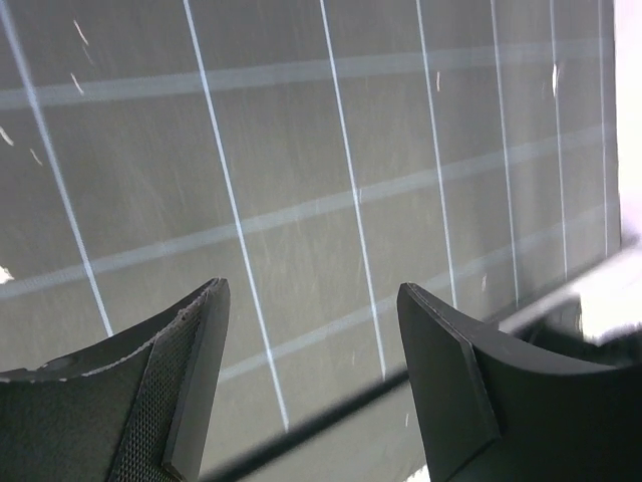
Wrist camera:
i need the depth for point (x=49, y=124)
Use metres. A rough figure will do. around 0.24 m
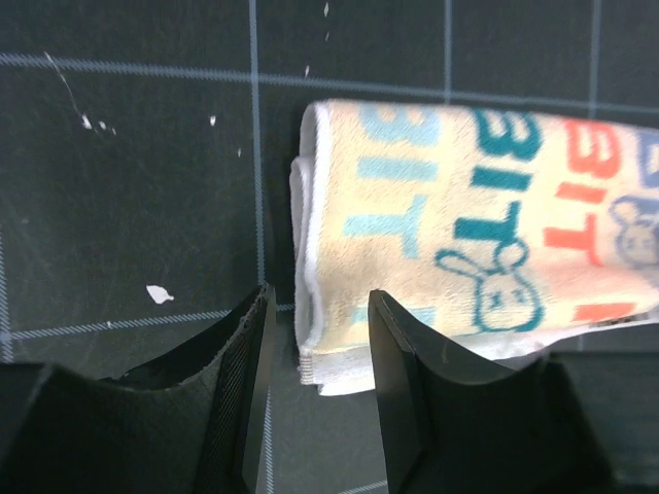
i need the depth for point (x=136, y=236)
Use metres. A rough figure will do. around 0.17 m
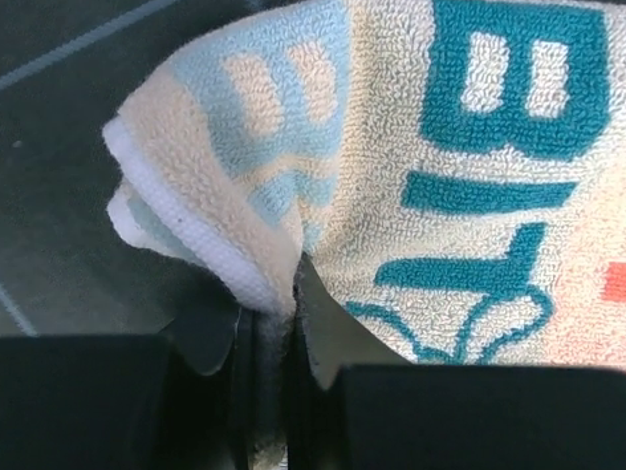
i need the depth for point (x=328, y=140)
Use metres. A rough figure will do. around 0.12 m
